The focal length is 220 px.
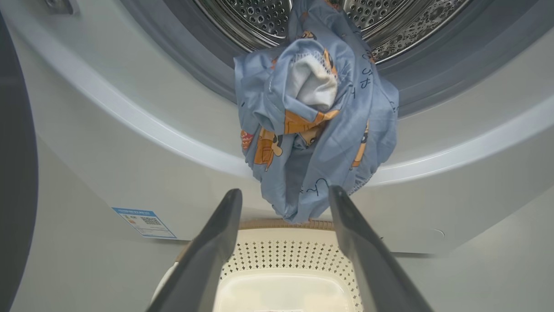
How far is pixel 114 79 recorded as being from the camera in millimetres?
203

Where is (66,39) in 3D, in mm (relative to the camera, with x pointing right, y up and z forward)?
(-164, 91, 171)

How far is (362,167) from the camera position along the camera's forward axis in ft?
0.58

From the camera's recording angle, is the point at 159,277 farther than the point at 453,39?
Yes

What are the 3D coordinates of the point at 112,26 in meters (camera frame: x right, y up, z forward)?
(-0.124, 0.098, 0.168)

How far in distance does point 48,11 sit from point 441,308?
68.0 cm

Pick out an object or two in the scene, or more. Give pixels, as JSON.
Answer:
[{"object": "white washing machine", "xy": [103, 166]}]

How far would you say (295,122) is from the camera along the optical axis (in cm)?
13.9

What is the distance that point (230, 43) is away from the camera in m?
0.23

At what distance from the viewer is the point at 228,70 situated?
202 mm

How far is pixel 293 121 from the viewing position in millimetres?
138

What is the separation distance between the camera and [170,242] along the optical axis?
0.41 metres

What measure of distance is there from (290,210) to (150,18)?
191mm

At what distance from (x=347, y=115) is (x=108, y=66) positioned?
0.21 meters

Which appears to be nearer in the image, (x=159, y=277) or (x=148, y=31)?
(x=148, y=31)

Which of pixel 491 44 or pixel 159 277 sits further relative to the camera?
pixel 159 277

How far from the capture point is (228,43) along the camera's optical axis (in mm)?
227
